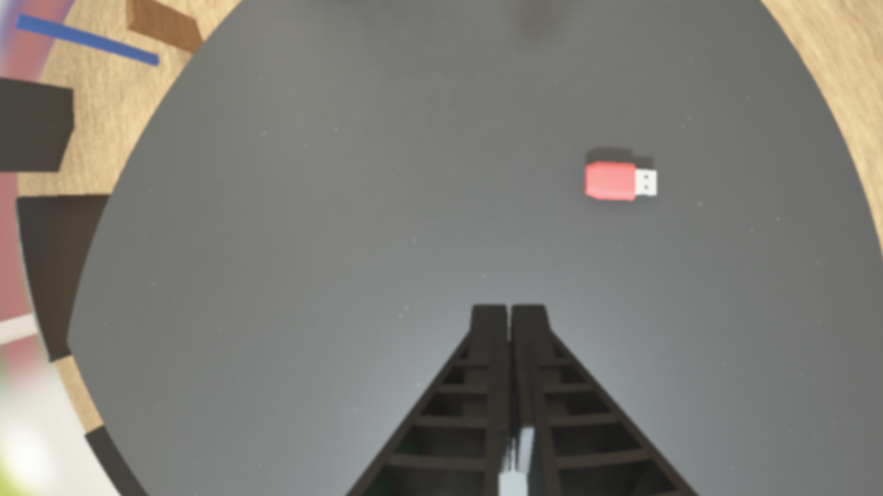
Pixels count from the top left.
Determine, in the wrist camera frame, whether the TCP must shift up or down to point straight at the USB stick.
Answer: up
Question for the scene: gripper goes 50 mm ahead in its facing direction — is the surface at <599, 164> still beyond it? Write 1 for yes and 0 for no.
Answer: 1
displacement to the surface at <535, 199>, fingertip origin, gripper axes
Answer: right by 17 mm, up by 6 mm, forward by 104 mm
In the wrist view, how should the gripper be shifted to sit in line with the surface at <599, 164>?
Answer: right by 47 mm, up by 26 mm
wrist camera vertical offset from the tool axis to the surface at <187, 84>
Answer: up by 102 mm
Looking at the image, is the USB stick situated on the gripper's left or right?
Answer: right
remaining fingertip advance to the USB stick?
Answer: 94 mm
How should I move, left or right, to get my gripper in line with the surface at <187, 84>?
Answer: left
